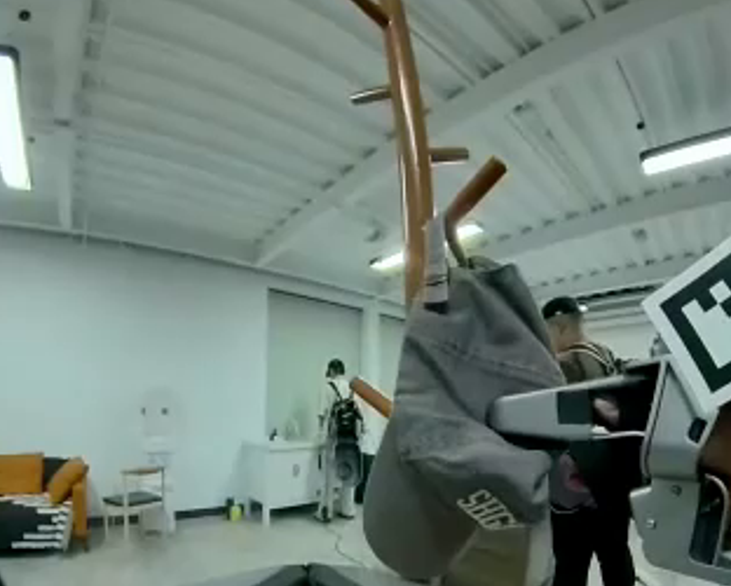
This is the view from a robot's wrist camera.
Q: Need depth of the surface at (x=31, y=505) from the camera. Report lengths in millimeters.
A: Its depth is about 1810 mm.
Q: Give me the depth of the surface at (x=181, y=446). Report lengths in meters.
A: Roughly 3.529 m from the viewpoint.
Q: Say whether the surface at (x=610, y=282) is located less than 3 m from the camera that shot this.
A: no
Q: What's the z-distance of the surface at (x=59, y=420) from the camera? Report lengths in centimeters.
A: Roughly 269.9 cm.
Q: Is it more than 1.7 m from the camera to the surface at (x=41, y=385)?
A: yes
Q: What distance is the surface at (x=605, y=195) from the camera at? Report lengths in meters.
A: Approximately 3.452 m.
